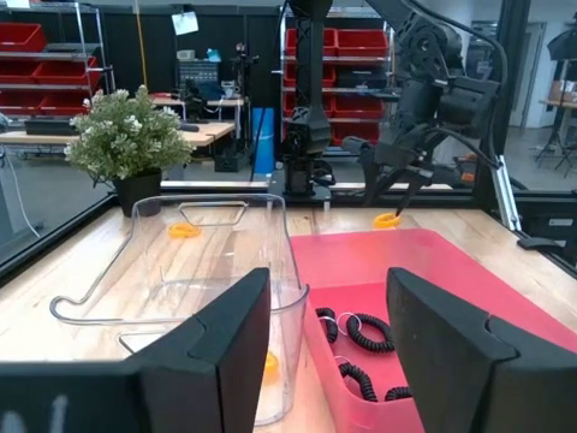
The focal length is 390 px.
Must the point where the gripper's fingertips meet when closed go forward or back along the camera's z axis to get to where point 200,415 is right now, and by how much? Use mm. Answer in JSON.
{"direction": "back", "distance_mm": 58}

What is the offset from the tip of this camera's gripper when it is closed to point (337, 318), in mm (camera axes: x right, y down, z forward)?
(40, 89, 307)

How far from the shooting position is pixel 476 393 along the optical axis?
2.50 inches

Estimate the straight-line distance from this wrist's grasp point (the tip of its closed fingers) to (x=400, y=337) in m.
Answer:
0.023

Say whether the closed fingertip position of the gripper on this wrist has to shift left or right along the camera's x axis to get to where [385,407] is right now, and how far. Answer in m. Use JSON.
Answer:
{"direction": "right", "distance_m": 0.046}

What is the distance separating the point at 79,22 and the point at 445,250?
4.100 metres

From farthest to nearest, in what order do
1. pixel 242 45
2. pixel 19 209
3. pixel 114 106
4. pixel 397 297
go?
1. pixel 242 45
2. pixel 19 209
3. pixel 114 106
4. pixel 397 297

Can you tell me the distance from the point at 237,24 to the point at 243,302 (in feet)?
12.731

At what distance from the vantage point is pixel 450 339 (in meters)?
0.071

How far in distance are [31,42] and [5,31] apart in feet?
0.800

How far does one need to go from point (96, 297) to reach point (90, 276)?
6.5 cm

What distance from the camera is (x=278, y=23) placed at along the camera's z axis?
350.2 centimetres

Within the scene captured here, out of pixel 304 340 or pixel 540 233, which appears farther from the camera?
pixel 540 233

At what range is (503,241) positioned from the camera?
2.021 ft

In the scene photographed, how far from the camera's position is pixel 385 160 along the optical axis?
565mm

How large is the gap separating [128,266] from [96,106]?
0.286 meters

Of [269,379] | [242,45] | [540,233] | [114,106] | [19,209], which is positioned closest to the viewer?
[269,379]

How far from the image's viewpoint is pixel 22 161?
3.723 meters

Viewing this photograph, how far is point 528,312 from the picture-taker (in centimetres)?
32.1

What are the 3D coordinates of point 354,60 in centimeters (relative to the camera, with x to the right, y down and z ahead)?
(59.1, -139.8, 348.8)

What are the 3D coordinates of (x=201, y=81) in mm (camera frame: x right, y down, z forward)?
(-789, -1228, 3553)

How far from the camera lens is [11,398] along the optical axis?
0.118ft

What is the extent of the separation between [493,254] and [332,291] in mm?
276

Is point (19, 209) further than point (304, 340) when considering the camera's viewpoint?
Yes

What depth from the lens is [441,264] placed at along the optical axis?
449mm

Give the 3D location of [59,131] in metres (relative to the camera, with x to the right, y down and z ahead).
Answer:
(-1.166, -0.431, 1.994)

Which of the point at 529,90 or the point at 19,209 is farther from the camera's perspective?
the point at 529,90
